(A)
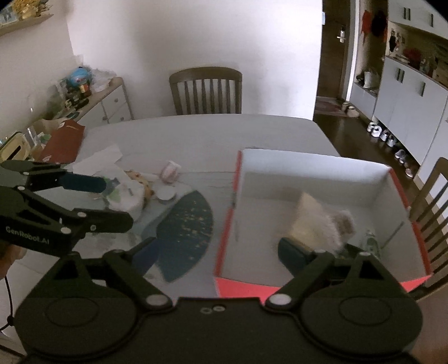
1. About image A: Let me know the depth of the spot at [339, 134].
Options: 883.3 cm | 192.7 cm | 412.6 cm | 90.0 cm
192.7 cm
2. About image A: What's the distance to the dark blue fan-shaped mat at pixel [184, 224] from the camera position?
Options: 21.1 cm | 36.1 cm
36.1 cm
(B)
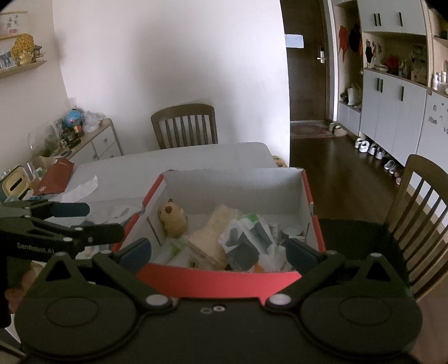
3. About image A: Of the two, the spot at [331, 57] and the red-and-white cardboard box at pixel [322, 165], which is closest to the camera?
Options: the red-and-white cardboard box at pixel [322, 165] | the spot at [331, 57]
the red-and-white cardboard box at pixel [322, 165]
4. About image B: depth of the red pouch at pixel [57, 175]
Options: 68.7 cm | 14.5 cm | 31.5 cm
68.7 cm
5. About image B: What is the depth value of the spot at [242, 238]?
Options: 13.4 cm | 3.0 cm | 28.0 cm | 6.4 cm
28.0 cm
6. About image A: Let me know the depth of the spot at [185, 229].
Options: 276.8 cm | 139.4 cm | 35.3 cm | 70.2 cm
35.3 cm
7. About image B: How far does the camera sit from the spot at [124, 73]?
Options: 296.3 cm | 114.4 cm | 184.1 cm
114.4 cm
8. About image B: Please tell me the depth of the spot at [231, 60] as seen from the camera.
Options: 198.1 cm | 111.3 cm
111.3 cm
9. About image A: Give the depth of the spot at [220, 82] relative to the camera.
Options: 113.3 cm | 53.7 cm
113.3 cm
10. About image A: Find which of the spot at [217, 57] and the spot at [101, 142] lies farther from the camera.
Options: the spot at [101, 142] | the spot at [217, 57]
the spot at [217, 57]
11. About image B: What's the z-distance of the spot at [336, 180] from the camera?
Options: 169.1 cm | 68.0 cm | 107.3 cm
169.1 cm
